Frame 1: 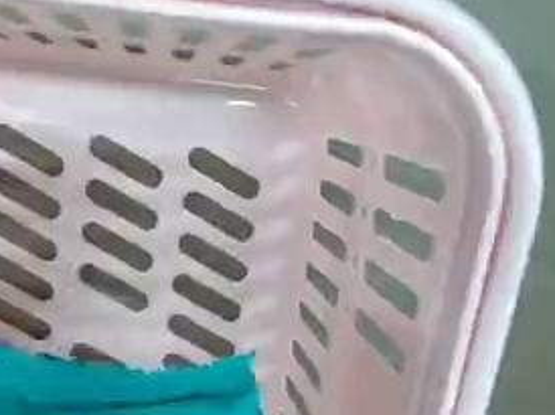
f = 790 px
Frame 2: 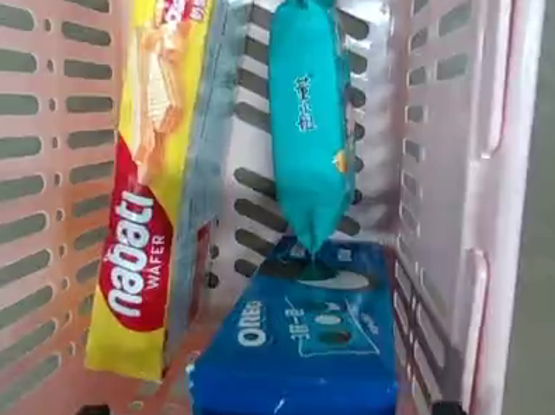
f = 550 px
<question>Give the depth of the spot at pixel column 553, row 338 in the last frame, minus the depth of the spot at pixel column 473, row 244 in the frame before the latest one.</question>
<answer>115 mm</answer>
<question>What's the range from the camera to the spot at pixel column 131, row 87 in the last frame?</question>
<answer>217 mm</answer>
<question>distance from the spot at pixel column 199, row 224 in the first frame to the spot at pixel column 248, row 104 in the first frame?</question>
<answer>53 mm</answer>
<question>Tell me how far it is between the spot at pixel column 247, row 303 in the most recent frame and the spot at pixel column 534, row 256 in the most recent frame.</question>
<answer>188 mm</answer>
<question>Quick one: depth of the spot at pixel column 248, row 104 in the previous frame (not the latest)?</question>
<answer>328 mm</answer>
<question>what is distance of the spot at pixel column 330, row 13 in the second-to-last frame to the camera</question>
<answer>178 mm</answer>
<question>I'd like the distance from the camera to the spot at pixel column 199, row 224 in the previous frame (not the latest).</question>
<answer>334 mm</answer>
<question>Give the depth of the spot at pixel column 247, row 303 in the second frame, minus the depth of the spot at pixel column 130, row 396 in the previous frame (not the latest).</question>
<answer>71 mm</answer>
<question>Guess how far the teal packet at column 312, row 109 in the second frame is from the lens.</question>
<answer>258 mm</answer>
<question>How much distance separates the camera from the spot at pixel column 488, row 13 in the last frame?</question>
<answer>152 mm</answer>
